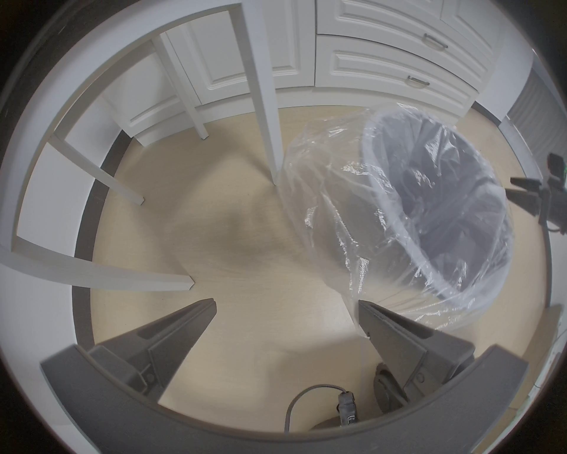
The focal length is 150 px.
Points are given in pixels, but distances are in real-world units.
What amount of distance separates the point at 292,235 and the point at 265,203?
10.3cm

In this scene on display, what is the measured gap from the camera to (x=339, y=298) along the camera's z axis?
28.8 cm

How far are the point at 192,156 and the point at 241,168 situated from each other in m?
0.217

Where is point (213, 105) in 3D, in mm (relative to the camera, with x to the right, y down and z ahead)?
(-258, -450, 440)

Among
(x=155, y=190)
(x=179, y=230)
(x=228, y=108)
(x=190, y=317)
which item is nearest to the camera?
(x=190, y=317)

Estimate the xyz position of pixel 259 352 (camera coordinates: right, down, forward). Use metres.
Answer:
(-0.050, 0.263, 0.266)

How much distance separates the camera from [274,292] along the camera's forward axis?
304 mm

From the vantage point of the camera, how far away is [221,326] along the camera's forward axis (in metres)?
0.289

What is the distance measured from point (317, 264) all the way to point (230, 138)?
478mm

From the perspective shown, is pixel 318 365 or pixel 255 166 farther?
pixel 255 166

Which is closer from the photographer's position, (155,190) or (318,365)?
(318,365)

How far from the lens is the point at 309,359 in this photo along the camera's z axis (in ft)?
0.830

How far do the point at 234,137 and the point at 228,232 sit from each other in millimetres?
334

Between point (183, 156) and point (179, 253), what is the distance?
35.4cm

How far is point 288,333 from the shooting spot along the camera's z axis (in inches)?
10.83

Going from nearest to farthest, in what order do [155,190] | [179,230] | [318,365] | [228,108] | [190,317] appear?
1. [190,317]
2. [318,365]
3. [179,230]
4. [155,190]
5. [228,108]

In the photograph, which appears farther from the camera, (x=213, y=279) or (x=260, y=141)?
(x=260, y=141)

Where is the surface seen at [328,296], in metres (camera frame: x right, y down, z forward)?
(0.093, 0.141, 0.292)

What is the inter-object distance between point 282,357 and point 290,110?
0.739 meters

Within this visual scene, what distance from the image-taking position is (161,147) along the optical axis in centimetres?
50.4

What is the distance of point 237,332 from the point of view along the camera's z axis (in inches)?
11.09

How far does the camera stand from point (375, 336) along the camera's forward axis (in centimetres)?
6.6

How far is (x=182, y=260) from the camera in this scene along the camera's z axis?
1.121 ft
